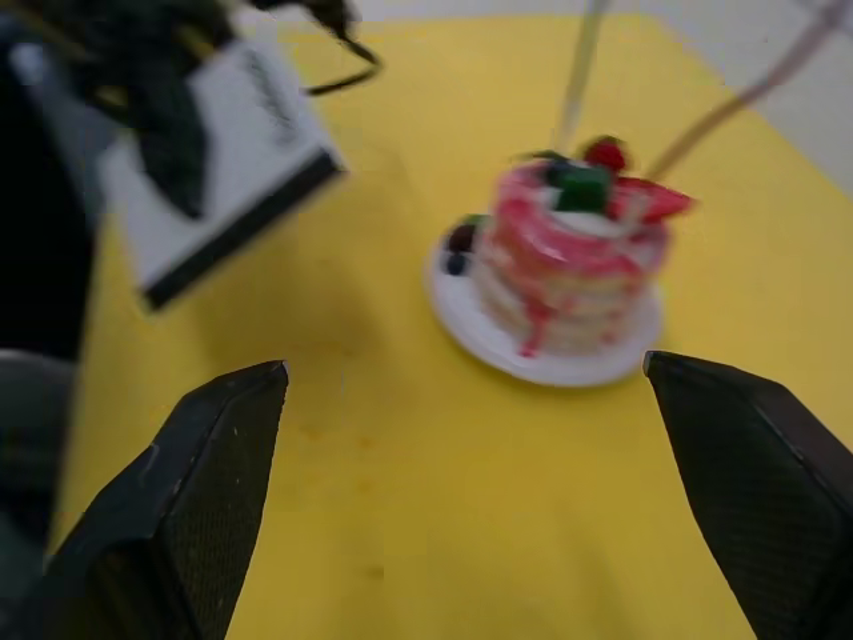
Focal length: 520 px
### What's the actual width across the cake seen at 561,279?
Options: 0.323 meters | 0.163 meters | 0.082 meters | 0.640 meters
0.082 meters

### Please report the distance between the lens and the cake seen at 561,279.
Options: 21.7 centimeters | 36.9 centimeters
21.7 centimeters

